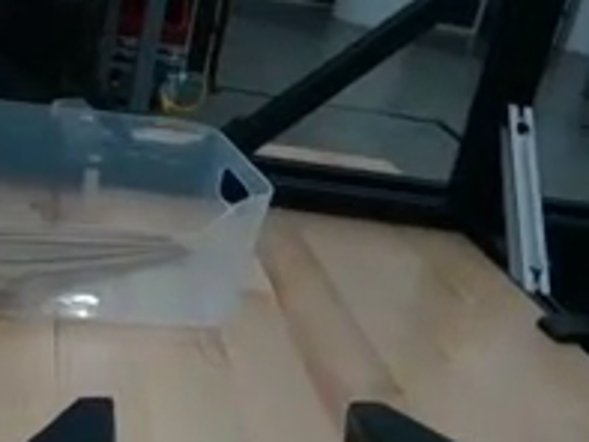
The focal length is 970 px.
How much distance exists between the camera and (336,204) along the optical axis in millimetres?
763

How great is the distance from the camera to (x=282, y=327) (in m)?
0.554

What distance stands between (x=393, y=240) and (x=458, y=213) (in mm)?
71

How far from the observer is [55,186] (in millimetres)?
621

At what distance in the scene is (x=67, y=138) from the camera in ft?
1.975

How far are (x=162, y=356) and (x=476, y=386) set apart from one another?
0.566ft

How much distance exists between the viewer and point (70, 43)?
0.560 metres

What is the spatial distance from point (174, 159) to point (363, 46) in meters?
0.169

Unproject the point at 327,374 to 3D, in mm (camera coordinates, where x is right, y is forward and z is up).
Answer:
(16, 510, -81)

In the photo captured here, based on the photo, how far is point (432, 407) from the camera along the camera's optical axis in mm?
501

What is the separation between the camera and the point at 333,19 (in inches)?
220.17

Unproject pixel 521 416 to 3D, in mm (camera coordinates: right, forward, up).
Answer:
(116, 517, -102)

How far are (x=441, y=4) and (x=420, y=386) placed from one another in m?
0.313

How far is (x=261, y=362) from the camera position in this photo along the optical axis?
0.504 metres

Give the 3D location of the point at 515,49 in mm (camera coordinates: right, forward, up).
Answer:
(156, 736, 123)

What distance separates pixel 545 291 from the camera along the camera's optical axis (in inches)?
27.38
